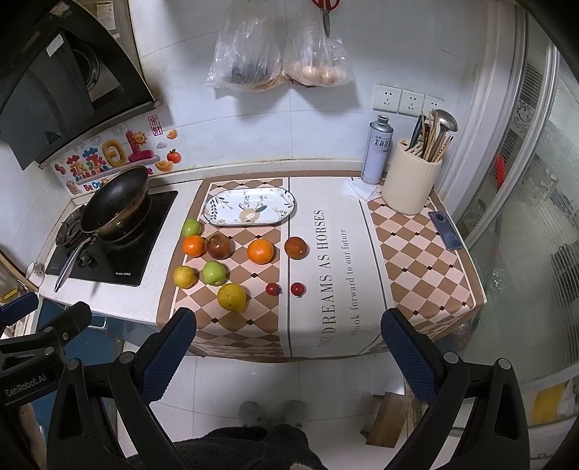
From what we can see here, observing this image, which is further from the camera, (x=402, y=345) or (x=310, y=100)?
(x=310, y=100)

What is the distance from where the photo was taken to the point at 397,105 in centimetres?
56.2

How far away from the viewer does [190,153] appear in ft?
2.393

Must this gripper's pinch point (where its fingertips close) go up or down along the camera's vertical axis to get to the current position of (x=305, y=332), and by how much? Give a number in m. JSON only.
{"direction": "down", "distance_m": 0.153}

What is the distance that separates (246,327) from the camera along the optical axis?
469 mm

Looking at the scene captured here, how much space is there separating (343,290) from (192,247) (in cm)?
40.0

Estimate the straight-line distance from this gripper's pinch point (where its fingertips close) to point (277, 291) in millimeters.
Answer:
382

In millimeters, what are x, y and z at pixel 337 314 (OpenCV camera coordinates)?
(110, 154, 478)

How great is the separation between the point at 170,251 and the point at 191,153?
38.3 centimetres

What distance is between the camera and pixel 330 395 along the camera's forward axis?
0.977 m

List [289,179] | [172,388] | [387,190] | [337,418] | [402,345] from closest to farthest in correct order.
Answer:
1. [402,345]
2. [387,190]
3. [289,179]
4. [337,418]
5. [172,388]

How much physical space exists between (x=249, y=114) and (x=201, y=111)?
0.165m

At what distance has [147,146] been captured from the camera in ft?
2.208

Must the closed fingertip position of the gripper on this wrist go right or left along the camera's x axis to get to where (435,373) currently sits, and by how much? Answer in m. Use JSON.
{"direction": "right", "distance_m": 0.051}

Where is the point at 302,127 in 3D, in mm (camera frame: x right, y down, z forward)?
(48, -391, 665)

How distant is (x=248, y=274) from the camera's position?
55.0cm

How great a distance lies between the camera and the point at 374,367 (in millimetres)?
1055

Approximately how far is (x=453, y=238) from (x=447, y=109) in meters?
0.465

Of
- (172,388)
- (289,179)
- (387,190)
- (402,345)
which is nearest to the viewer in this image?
(402,345)

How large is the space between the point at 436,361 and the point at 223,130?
79.1 cm

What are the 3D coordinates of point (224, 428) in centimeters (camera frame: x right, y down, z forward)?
(-24.3, 70.0, 61.6)

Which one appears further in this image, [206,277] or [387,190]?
[387,190]

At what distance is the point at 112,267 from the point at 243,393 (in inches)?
35.67

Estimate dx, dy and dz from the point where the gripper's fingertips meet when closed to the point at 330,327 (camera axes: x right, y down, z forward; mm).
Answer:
(92, 143, 333)

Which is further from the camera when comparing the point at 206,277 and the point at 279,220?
the point at 279,220

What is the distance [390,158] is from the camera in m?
0.726

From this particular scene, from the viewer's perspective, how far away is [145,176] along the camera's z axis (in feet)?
2.008
